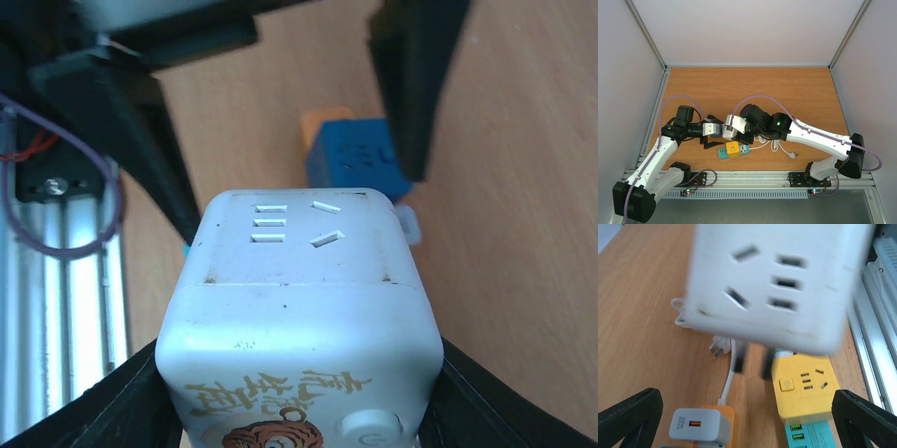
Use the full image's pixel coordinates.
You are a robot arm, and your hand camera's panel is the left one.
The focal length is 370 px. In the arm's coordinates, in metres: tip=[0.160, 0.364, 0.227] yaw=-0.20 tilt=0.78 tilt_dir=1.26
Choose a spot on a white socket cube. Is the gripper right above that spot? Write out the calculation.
White socket cube: at (297, 280)
Where the gripper would land: (298, 351)
Gap right in the image ≈ -0.003 m
Gap up in the image ≈ 0.015 m
Image right, in the arm's axes = (cos(yaw), sin(yaw)) = (cos(-0.20), sin(-0.20)) = (0.980, -0.199)
Image up, in the arm's axes = (-sin(yaw), cos(yaw)) = (0.199, 0.980)
Move = gap right * image right + gap up * image up = -0.003 * (0.980, -0.199) + 0.015 * (0.199, 0.980) = (0.000, 0.015) m
Target = tip + move = (0.160, 0.364) + (0.000, 0.015) = (0.160, 0.379) m
Distance to move = sqrt(0.000^2 + 0.015^2) = 0.015 m
Lined up (within 0.02 m)? 0.015 < 0.02, so yes
